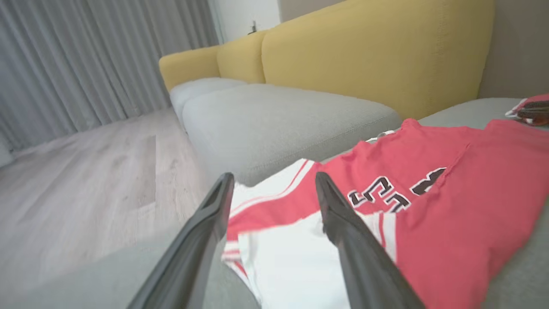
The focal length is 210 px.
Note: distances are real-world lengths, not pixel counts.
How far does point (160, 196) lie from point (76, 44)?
2.799m

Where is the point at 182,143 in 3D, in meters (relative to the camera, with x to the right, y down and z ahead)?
(-0.714, -0.153, 1.614)

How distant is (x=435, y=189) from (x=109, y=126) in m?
3.360

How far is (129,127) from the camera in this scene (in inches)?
94.56

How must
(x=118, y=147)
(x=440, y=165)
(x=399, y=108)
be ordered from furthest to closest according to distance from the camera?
(x=118, y=147) → (x=399, y=108) → (x=440, y=165)

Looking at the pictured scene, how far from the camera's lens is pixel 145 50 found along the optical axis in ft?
8.980

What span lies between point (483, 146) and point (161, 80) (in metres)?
3.479

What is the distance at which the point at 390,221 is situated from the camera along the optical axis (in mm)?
189

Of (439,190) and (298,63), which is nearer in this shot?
(439,190)

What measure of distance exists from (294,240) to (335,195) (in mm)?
135

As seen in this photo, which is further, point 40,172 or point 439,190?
point 40,172

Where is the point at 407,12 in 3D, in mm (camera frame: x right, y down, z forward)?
(366, -418, 553)

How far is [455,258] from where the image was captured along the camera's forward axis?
0.470 feet

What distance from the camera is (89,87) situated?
8.529ft

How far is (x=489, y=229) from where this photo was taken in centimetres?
15.9

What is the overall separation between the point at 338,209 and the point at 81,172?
1.962m

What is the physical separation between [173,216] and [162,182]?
358 millimetres

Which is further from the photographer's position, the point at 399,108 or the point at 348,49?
the point at 348,49

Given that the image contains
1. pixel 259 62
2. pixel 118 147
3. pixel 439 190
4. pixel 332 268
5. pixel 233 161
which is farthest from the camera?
pixel 118 147

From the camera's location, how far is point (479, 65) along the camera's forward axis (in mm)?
618

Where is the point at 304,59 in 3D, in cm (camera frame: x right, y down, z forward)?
(14.7, -50.5, 100.1)

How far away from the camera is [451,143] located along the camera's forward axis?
30.0cm

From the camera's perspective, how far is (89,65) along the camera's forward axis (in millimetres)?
2525
